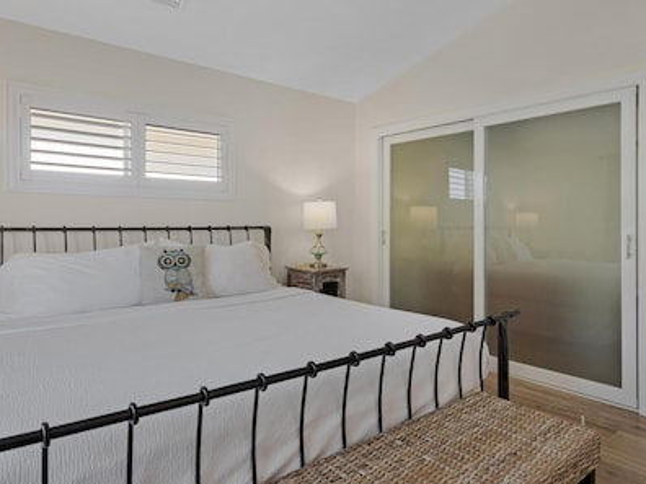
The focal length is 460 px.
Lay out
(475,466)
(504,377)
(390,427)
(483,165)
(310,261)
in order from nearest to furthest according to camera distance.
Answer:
1. (475,466)
2. (390,427)
3. (504,377)
4. (483,165)
5. (310,261)

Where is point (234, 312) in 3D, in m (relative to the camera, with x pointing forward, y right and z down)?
(2.50, -0.48, 0.37)

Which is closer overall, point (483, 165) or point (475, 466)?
point (475, 466)

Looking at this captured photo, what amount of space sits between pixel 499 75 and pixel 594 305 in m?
1.79

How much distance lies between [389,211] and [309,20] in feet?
6.30

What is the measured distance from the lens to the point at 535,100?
10.5 ft

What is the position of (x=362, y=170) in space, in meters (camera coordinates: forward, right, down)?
(4.60, 0.40, -0.73)

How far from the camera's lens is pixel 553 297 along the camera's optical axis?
3.23 meters

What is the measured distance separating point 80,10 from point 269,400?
273cm

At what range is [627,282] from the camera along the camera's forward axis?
9.37ft

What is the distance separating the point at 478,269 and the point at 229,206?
208 centimetres

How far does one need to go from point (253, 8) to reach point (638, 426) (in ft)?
11.4

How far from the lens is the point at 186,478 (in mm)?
1208

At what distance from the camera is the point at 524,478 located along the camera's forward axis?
4.43ft

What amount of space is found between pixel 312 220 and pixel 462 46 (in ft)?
6.29

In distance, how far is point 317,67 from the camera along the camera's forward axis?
3.87 m

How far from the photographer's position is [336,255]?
15.0ft

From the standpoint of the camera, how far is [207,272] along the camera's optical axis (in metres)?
2.96

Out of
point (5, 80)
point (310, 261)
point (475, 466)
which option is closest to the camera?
point (475, 466)

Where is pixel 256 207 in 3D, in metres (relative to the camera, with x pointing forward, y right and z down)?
(3.95, -0.57, -0.30)

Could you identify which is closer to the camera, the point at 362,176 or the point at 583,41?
the point at 583,41

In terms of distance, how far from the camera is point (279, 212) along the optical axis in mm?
4102

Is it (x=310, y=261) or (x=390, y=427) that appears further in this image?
(x=310, y=261)
